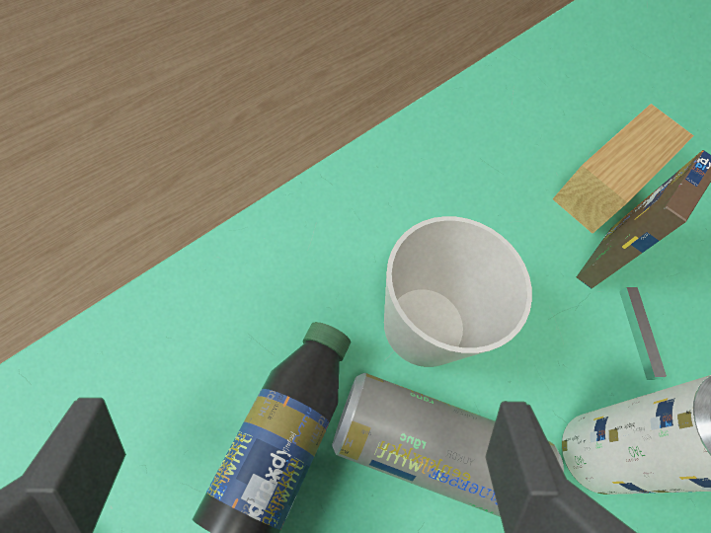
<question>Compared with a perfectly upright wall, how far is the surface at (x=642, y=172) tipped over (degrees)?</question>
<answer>90</answer>
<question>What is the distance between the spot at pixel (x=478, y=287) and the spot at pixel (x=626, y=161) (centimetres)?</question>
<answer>17.8</answer>
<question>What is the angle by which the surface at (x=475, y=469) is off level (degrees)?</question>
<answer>22</answer>
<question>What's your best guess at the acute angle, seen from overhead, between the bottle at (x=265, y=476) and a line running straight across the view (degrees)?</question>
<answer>66</answer>
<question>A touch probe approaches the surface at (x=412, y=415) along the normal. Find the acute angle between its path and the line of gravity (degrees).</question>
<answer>14</answer>
